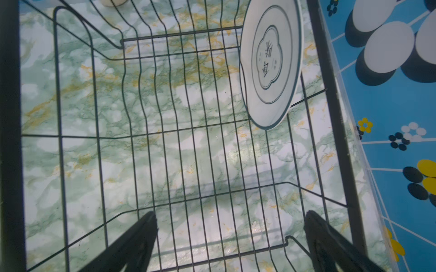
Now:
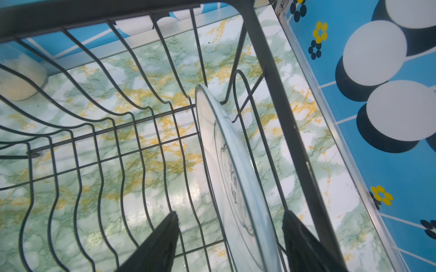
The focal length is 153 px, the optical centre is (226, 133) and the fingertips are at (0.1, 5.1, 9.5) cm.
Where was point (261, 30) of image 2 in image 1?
out of view
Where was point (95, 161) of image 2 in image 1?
[161, 59]
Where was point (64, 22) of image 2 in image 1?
out of view
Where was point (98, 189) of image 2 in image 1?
[162, 78]
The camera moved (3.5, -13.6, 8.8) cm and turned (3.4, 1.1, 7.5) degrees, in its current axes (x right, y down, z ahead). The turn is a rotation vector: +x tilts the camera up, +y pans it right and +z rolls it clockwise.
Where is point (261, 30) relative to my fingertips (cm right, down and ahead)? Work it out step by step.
In image 1: out of view, so can't triangulate
Estimated depth ≈ 8.8 cm
Right of the camera ≈ 2.0 cm
Down from the camera ≈ -5.5 cm
Offset = (right, down, depth) - fingertips = (2.0, -5.5, 8.8) - (0.1, 5.1, 9.5) = (1.9, -10.6, -0.7) cm
If I closed now, would that point be between the fingertips? no
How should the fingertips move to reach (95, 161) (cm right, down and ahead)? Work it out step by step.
In image 1: (161, 59)
Lens distortion: small, but non-square pixels can throw off triangulation
Estimated depth ≈ 21.3 cm
Right of the camera ≈ -18.3 cm
Down from the camera ≈ 3.7 cm
Offset = (right, down, depth) - fingertips = (-18.3, 3.7, 21.3) - (0.1, 5.1, 9.5) = (-18.4, -1.4, 11.8) cm
If I closed now, would that point be between the fingertips? no
